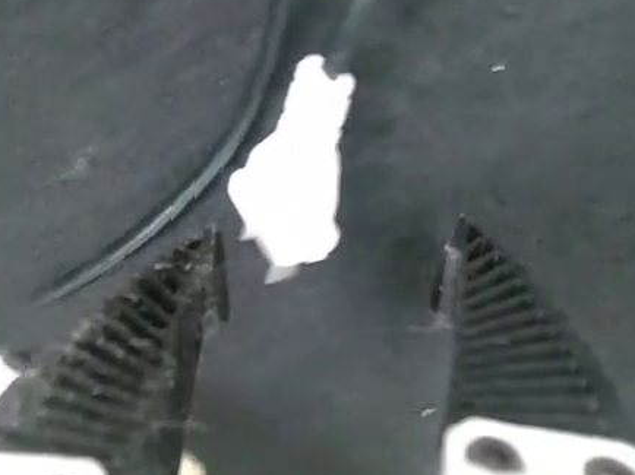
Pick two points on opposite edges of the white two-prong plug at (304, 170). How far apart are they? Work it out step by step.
Real span ≈ 2.1 cm
Edge pixels: (244, 164), (340, 174)
Span in the image = √((340 − 244)² + (174 − 164)²) = 97 px
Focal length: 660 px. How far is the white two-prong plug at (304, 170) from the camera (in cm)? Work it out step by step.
Distance from the camera = focal length × real span ÷ span in the image = 660 × 2.1 ÷ 97 = 14.3 cm
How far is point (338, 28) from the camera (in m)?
0.127
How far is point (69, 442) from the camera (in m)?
0.081
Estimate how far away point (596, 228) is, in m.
0.146
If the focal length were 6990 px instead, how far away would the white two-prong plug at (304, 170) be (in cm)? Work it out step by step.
Distance from the camera = focal length × real span ÷ span in the image = 6990 × 2.1 ÷ 97 = 151.3 cm
